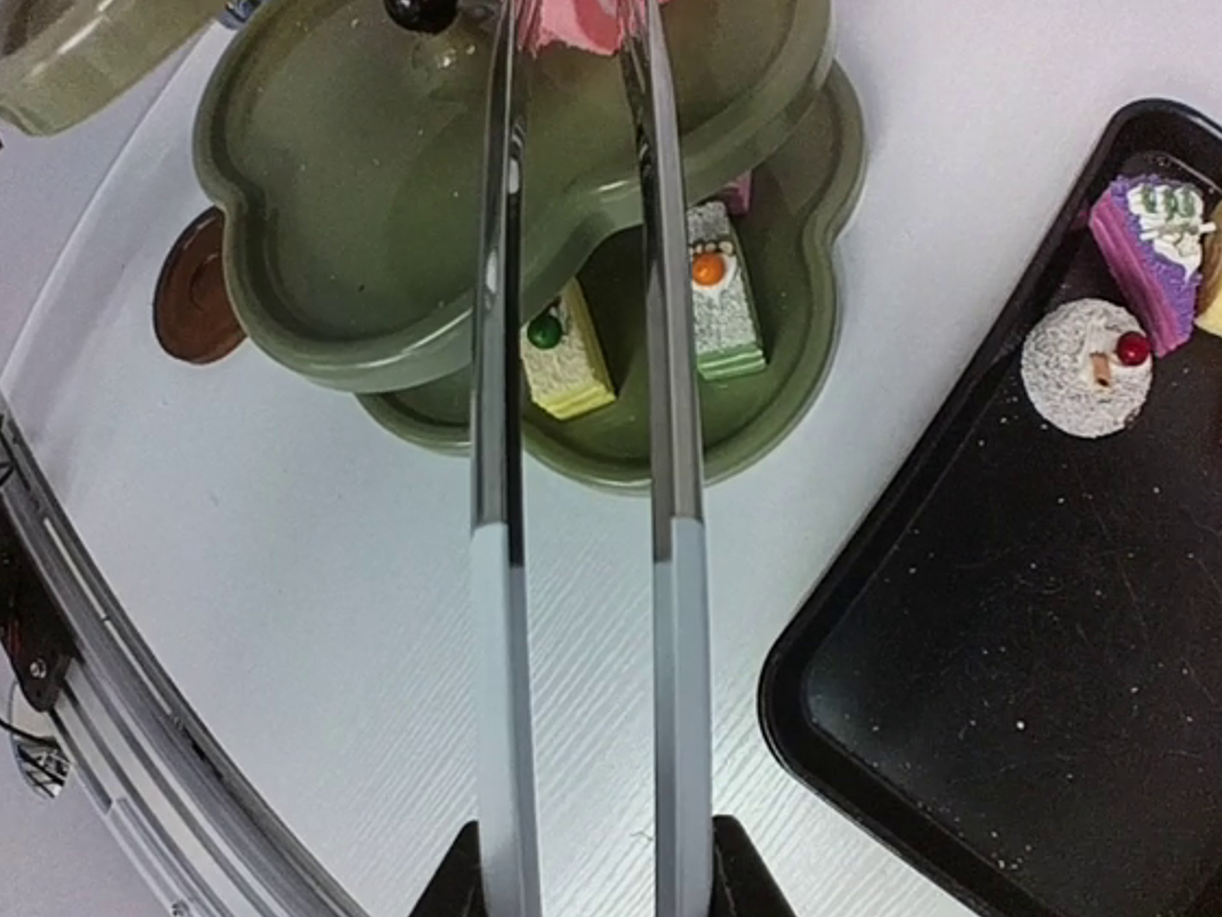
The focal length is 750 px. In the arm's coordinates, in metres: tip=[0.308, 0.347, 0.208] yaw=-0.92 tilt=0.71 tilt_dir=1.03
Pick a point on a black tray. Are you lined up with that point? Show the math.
Black tray: at (1046, 678)
Where the gripper would land if lowered straight down: (602, 856)
Gap right in the picture ≈ 0.116 m
Gap up in the picture ≈ -0.001 m
Picture right, in the arm's axes = (cos(yaw), sin(yaw)) = (cos(-0.92), sin(-0.92)) = (0.606, -0.796)
Picture up, in the arm's axes = (-sin(yaw), cos(yaw)) = (0.796, 0.606)
Move = gap right × picture right + gap up × picture up = 0.116 × (0.606, -0.796) + (-0.001) × (0.796, 0.606) = (0.069, -0.093) m
Target = tip + move = (0.308, 0.347) + (0.069, -0.093) = (0.377, 0.254) m
Length of the move = √(0.069² + (-0.093)²) = 0.116 m
Lined up (within 0.02 m)? 0.116 ≥ 0.02, so no
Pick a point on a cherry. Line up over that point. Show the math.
Cherry: at (1133, 347)
Where the gripper would land if lowered straight down: (602, 856)
Gap right in the picture ≈ 0.154 m
Gap up in the picture ≈ 0.119 m
Picture right, in the arm's axes = (cos(yaw), sin(yaw)) = (cos(-0.92), sin(-0.92)) = (0.606, -0.796)
Picture up, in the arm's axes = (-sin(yaw), cos(yaw)) = (0.796, 0.606)
Move = gap right × picture right + gap up × picture up = 0.154 × (0.606, -0.796) + 0.119 × (0.796, 0.606) = (0.188, -0.050) m
Target = tip + move = (0.308, 0.347) + (0.188, -0.050) = (0.496, 0.297) m
Length of the move = √(0.188² + (-0.050)²) = 0.195 m
Already lined up (within 0.02 m)? 0.195 ≥ 0.02, so no
